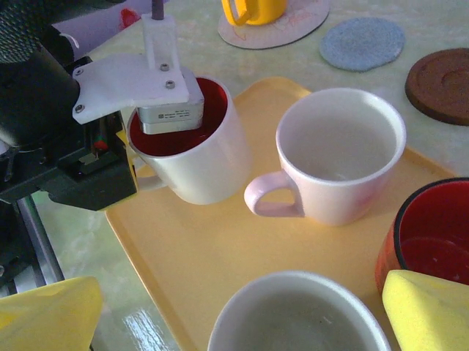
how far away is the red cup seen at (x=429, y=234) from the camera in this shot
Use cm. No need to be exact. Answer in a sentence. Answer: From the lens, the red cup seen at (x=429, y=234) is about 22 centimeters away.
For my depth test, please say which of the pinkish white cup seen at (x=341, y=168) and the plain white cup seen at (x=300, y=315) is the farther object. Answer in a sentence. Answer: From the camera's viewpoint, the farther of the pinkish white cup seen at (x=341, y=168) and the plain white cup seen at (x=300, y=315) is the pinkish white cup.
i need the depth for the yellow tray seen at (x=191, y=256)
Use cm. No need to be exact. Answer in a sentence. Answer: Seen from the camera, the yellow tray seen at (x=191, y=256) lies at a depth of 27 centimeters.
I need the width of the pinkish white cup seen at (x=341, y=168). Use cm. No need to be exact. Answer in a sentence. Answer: The width of the pinkish white cup seen at (x=341, y=168) is 8 centimeters.
